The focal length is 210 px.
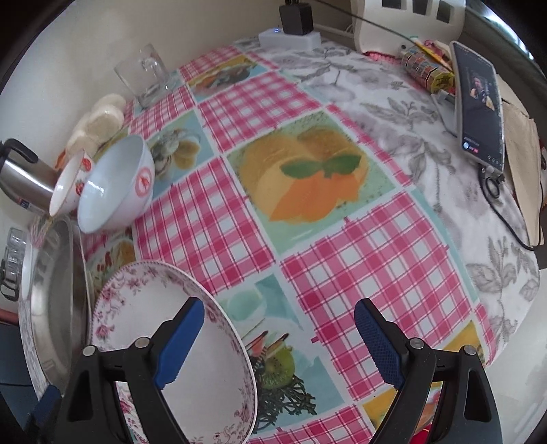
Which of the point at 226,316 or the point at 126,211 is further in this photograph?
the point at 126,211

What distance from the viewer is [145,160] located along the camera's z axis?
0.497 feet

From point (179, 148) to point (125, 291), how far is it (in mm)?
170

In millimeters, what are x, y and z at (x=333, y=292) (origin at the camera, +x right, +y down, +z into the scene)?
(39, 36, 140)

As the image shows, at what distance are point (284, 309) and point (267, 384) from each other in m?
0.060

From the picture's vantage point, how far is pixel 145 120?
0.847ft

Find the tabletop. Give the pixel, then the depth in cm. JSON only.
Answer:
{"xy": [359, 273], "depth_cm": 14.1}

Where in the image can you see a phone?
(479, 102)

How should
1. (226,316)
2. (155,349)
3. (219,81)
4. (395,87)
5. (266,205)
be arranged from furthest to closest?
(219,81) → (395,87) → (266,205) → (226,316) → (155,349)

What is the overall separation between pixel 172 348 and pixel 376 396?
0.466ft

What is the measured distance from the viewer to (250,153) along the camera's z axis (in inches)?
7.44

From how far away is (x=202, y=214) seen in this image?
0.588 ft

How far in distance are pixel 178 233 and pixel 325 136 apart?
0.545 feet

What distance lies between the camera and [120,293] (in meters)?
0.155

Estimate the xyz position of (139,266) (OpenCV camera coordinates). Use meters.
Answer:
(-0.113, 0.022, 0.146)

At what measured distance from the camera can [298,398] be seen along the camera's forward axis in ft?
0.398

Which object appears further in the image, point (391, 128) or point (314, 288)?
point (391, 128)

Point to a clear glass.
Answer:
(145, 75)

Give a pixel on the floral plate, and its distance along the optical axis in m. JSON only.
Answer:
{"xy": [200, 364], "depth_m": 0.135}

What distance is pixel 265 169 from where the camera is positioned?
0.180 metres

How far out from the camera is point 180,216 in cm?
18.4
